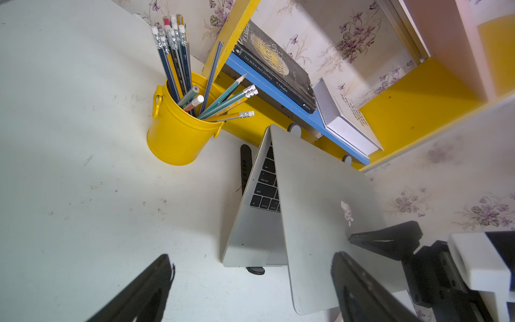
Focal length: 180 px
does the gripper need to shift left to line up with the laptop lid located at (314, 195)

No

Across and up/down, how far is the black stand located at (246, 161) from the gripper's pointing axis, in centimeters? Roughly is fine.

Go 2 cm to the left and 11 cm down.

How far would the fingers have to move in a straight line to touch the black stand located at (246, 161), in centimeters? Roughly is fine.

Close to 32 cm.

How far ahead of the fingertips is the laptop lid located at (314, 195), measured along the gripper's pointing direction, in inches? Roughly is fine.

5 in from the fingertips.

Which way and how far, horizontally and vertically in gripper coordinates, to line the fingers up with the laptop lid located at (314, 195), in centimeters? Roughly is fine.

The sideways and vertical offset from the gripper's axis to the laptop lid located at (314, 195) is 8 cm to the right and 7 cm down.

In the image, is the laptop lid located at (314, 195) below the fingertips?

No.

